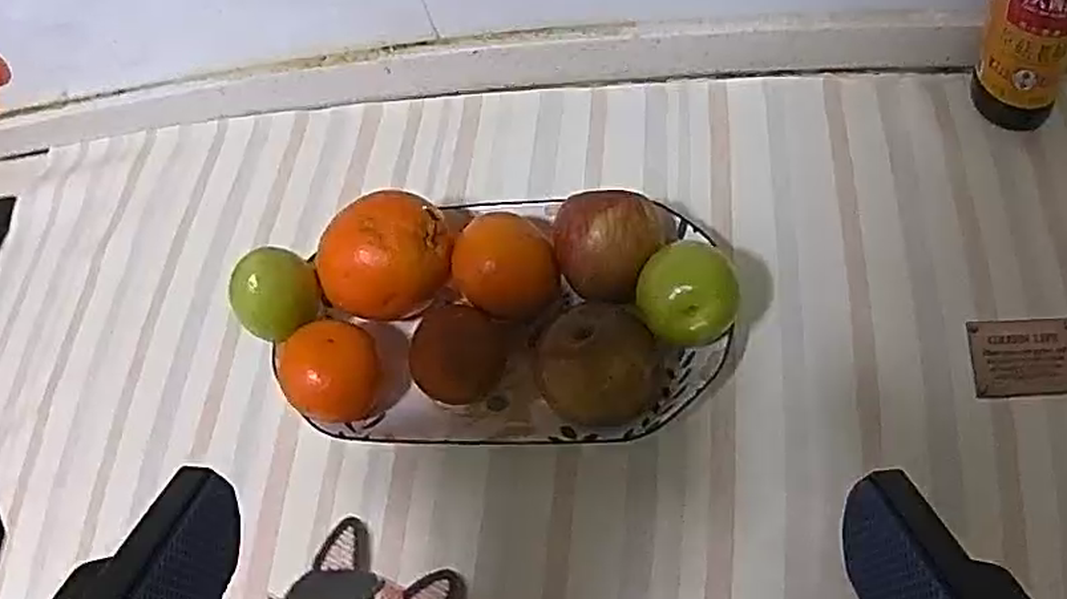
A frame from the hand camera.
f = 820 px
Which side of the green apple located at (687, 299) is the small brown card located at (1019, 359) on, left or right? Right.
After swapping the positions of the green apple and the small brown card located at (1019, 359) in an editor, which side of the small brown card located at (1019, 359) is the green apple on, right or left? Right.
